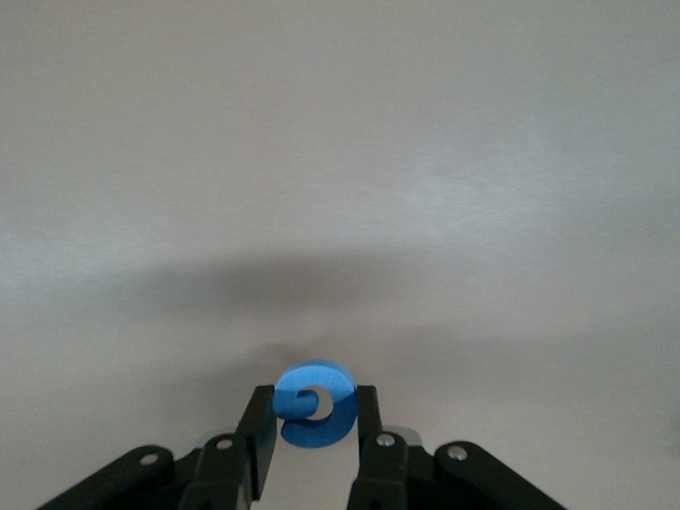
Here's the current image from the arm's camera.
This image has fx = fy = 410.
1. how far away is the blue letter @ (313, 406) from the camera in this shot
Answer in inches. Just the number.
5.8
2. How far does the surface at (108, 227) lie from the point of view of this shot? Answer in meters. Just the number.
0.227
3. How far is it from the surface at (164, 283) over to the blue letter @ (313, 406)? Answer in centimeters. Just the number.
12.5
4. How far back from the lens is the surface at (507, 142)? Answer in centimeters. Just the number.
21.1
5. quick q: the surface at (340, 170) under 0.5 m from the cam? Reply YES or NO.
YES
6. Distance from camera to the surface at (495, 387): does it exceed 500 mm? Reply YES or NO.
NO
